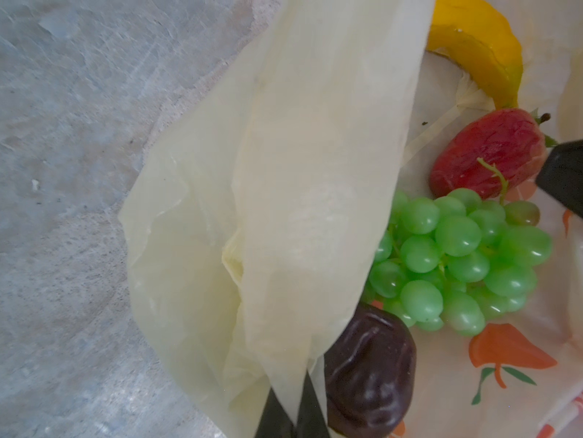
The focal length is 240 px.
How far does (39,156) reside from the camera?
0.379 feet

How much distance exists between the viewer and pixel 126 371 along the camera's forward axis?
0.12 meters

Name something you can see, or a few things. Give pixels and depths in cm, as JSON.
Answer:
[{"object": "strawberry", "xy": [490, 152], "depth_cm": 15.0}]

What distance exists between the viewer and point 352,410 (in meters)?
0.09

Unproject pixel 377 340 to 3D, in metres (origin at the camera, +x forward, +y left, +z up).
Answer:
(0.097, -0.035, -0.046)

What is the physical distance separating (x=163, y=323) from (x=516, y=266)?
17.5 centimetres

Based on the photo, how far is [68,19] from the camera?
0.13m

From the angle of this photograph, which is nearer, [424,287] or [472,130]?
[424,287]

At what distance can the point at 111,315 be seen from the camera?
0.12 m

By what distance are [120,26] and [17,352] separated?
0.509 feet

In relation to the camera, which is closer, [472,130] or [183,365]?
[183,365]

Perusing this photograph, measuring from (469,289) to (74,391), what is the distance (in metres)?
0.20

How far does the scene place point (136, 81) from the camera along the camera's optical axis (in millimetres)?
131

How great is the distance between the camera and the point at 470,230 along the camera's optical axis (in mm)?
115

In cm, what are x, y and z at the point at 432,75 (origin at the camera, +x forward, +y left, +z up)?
(18.5, -10.5, 9.9)

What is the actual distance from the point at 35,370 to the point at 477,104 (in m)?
0.30

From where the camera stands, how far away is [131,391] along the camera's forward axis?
11.4 cm

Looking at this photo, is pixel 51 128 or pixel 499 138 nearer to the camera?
pixel 51 128
